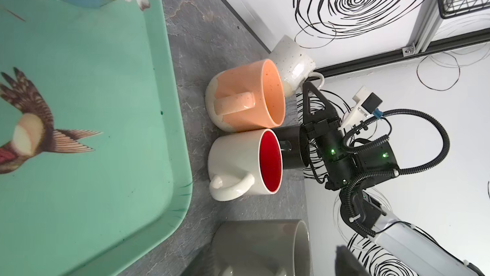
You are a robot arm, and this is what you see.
To slide the green tray seen at (x=65, y=218) away from the centre of the photo, which side of it should I push, right or left?
[A] right
[B] left
Answer: A
Drag the green tray seen at (x=65, y=218) horizontally toward the nearest side edge of the frame. Which of its sides is at the back, right or left?
[A] left
[B] right
Answer: B
If a flash went off at the camera, which object would its light reach last, the white speckled mug seen at (x=293, y=62) or the orange mug seen at (x=245, y=105)?
[A] the white speckled mug
[B] the orange mug
Answer: A
